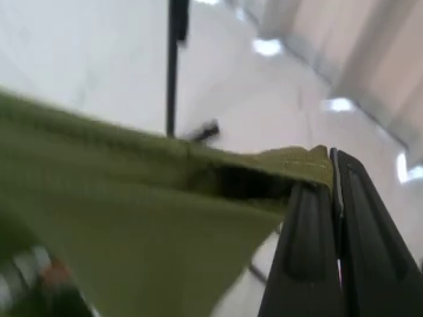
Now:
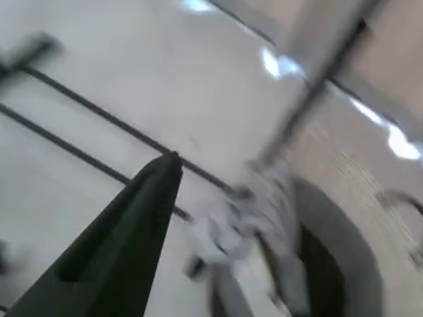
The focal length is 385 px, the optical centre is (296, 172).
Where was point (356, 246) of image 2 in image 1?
out of view
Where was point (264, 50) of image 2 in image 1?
[398, 155]
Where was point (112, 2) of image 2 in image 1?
[270, 98]
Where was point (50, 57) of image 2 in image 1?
[212, 141]
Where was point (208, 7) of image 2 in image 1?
[351, 109]
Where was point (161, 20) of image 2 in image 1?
[308, 117]
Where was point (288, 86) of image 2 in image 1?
[418, 195]
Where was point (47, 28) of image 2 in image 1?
[215, 116]
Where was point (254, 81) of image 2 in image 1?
[385, 185]
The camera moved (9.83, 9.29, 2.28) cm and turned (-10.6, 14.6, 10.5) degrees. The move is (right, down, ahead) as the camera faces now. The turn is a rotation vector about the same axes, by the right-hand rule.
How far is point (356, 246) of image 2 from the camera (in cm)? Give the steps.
Match in image 1: out of view, so can't triangulate
Depth by eye: about 92.7 cm
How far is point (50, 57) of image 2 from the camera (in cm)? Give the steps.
Match in image 1: (212, 141)
Lens distortion: too large to triangulate
Depth by eye: about 114.1 cm
